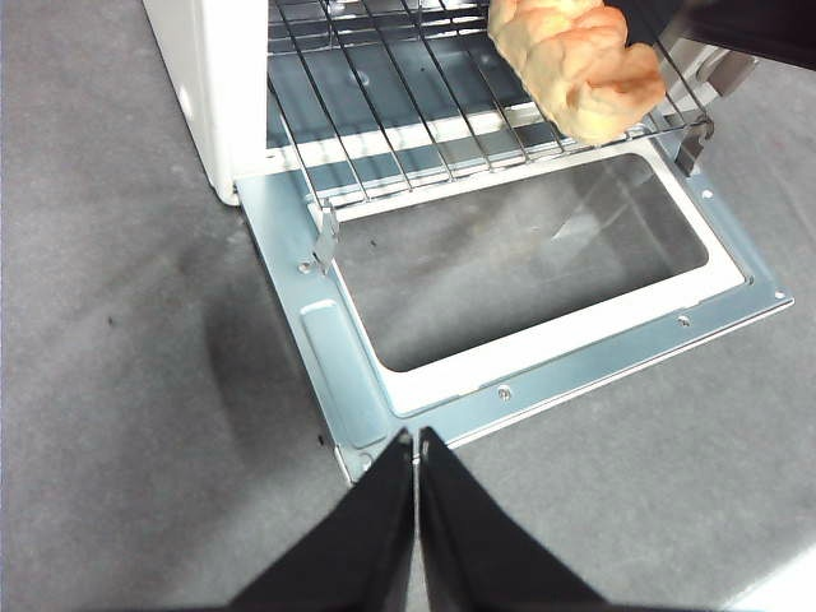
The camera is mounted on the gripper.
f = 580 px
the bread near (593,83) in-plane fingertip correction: 0.089 metres to the right, then 0.074 metres up
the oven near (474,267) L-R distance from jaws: 0.034 metres to the right
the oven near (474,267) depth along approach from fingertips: 0.235 metres
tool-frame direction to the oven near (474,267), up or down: down
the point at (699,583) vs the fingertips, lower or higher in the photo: lower
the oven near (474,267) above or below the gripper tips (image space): above
